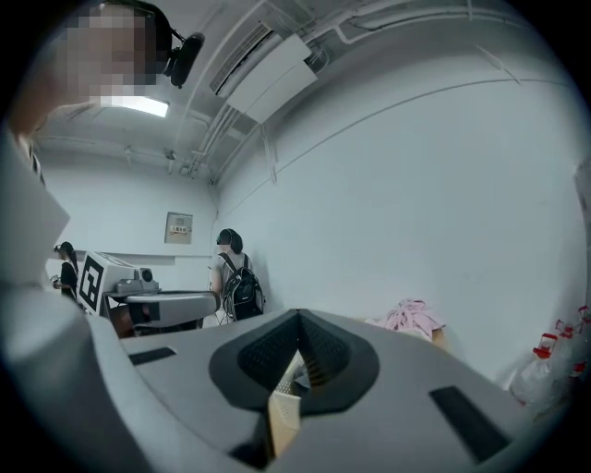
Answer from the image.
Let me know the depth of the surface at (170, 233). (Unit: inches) Roughly 75.1 inches.
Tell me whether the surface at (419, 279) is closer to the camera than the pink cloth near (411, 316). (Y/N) N
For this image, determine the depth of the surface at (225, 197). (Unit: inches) Somewhere near 94.6 inches.
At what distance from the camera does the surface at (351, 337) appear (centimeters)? About 6.8 centimeters.
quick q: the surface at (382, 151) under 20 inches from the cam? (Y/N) N
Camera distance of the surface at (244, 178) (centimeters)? The surface at (244, 178) sits about 197.4 centimeters away.
